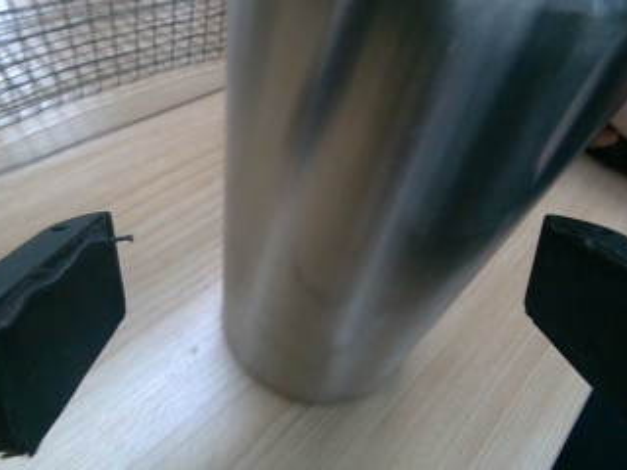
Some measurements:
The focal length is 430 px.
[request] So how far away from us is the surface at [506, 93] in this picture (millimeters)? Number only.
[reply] 74
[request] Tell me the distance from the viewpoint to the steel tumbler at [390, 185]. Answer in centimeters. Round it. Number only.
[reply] 9
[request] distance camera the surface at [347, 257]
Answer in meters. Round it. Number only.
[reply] 0.11
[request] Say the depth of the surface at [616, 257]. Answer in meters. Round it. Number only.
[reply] 0.08
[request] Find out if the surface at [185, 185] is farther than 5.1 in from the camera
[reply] yes
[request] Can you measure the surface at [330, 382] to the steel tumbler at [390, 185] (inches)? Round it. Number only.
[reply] 4
